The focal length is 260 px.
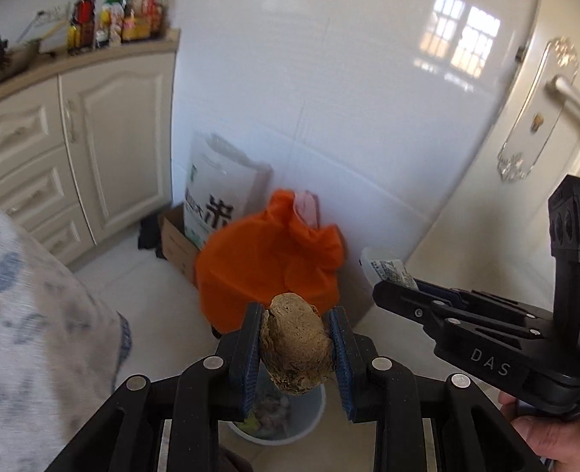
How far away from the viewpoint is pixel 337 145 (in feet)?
1.887

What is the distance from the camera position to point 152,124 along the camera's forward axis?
81.6 cm

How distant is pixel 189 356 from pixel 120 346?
22.16 inches

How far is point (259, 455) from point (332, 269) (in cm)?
59.1

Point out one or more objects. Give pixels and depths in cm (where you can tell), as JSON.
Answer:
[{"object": "orange bag", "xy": [271, 267], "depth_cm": 64.9}, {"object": "cloth-covered table", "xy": [16, 331]}, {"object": "wrapper", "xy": [388, 269], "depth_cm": 17.4}, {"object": "cardboard box", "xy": [177, 246], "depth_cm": 89.6}, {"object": "pale blue trash bin", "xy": [294, 422], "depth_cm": 58.2}]

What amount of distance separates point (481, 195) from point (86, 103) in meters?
0.972

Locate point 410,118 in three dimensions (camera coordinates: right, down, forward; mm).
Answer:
(233, -231, 449)

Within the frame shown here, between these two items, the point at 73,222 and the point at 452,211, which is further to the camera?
the point at 73,222

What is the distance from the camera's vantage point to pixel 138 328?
78.2 centimetres

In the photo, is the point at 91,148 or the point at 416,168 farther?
the point at 91,148

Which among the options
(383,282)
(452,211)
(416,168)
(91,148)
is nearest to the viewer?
(383,282)

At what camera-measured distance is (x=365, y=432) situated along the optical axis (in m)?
0.681

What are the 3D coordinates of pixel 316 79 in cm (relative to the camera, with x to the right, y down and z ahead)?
(5.7, -34.6, 51.9)

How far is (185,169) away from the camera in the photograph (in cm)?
96.3

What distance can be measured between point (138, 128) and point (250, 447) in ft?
3.572

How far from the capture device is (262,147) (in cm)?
70.0

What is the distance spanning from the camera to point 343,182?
24.06 inches

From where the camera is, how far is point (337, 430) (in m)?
0.679
